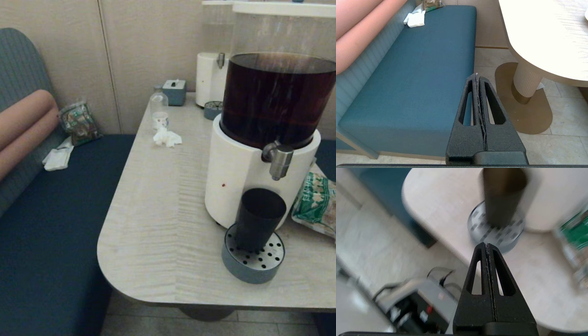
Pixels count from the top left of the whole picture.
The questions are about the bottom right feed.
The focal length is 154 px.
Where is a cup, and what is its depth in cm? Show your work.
Location: (503, 196)
Edge pixels: (483, 198), (520, 198)
Size in pixels = 520 - 483 = 37 px
Actual size: about 6.0 cm
Depth = focal length * actual size / size in pixels = 154 * 6.0 / 37 = 25.0 cm
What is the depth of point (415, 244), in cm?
120.7
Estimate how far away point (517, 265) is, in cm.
33.7
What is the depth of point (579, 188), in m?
0.24
